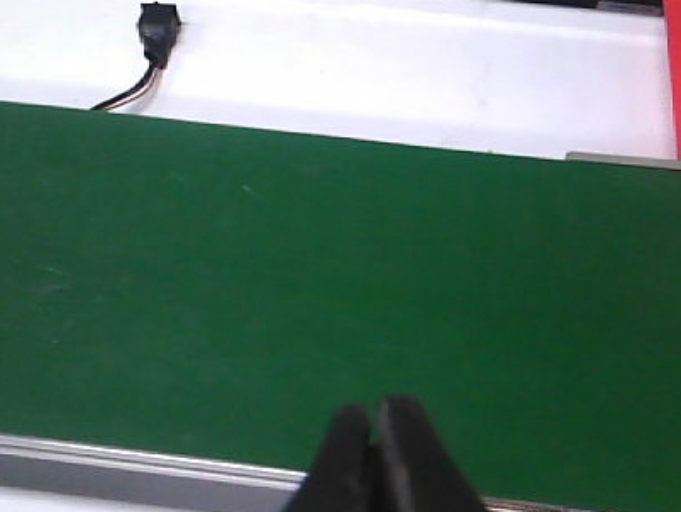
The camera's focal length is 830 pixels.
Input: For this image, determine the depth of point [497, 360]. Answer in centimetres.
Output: 30.8 centimetres
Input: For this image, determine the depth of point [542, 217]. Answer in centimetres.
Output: 33.9 centimetres
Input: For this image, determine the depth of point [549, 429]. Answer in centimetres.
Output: 29.5 centimetres
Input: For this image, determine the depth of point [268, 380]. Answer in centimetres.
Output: 30.7 centimetres
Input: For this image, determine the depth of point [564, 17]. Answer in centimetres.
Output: 49.3 centimetres
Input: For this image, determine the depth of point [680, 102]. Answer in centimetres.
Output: 42.0 centimetres
